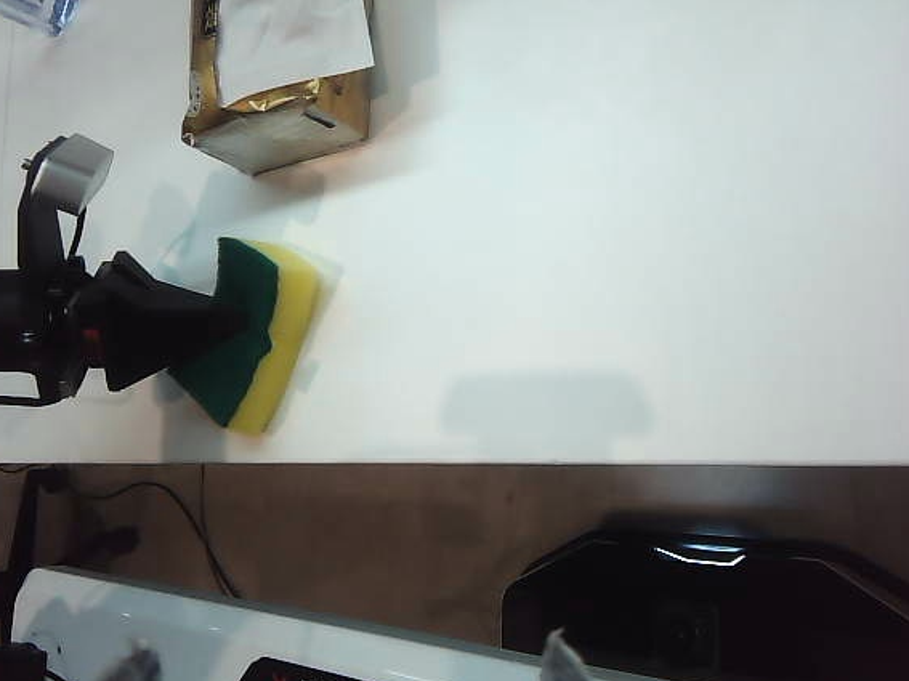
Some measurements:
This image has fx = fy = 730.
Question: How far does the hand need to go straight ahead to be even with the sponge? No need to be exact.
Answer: The sponge: 12 inches.

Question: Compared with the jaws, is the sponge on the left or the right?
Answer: Hmm, left.

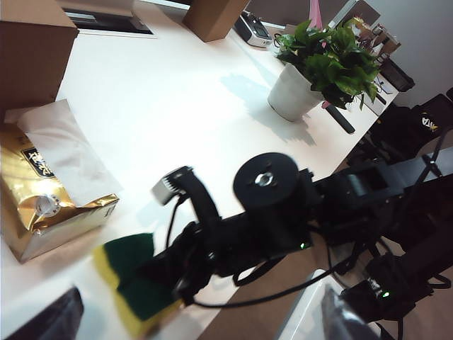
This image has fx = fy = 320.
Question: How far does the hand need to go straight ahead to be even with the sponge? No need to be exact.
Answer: The sponge: 7 inches.

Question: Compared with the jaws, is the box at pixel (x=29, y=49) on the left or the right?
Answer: Hmm, left.

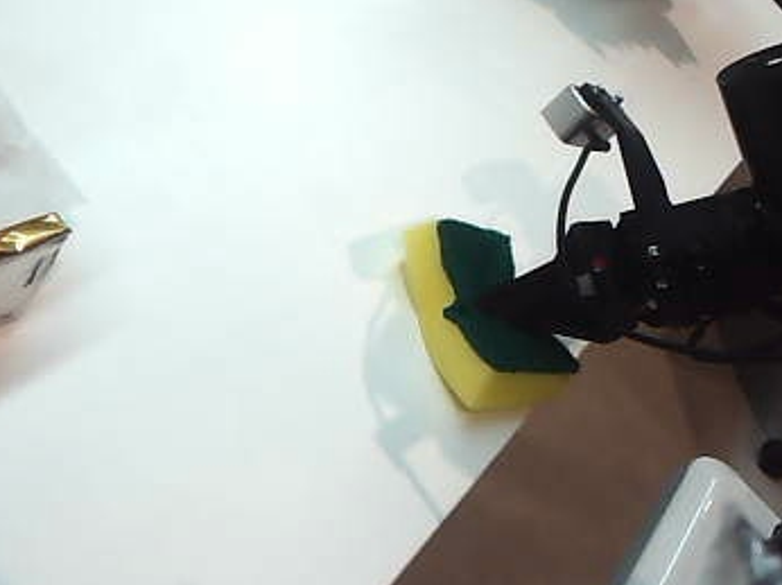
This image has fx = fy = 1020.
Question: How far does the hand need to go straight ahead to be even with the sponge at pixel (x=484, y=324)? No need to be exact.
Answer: The sponge at pixel (x=484, y=324): 14 inches.

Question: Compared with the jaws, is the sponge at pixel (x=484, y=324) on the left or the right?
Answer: Hmm, right.

